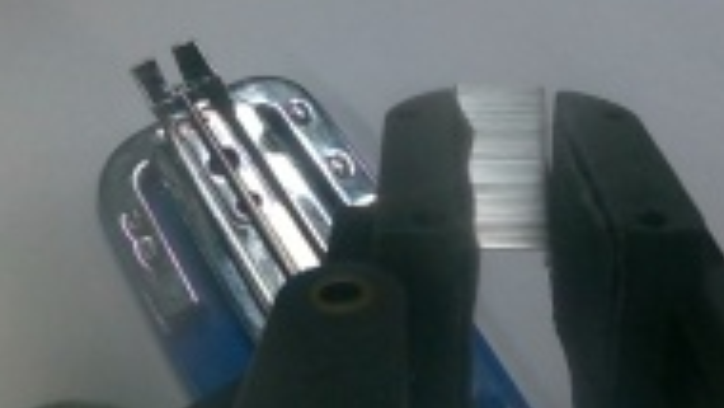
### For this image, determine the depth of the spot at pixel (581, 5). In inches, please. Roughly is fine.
about 9in

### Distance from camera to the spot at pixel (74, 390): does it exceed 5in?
yep

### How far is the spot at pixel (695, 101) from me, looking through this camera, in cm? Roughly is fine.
about 20cm

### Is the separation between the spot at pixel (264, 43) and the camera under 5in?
nope

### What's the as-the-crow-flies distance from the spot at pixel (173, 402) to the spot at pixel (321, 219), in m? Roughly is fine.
about 0.05m

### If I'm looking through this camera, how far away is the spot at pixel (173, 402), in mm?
about 179mm

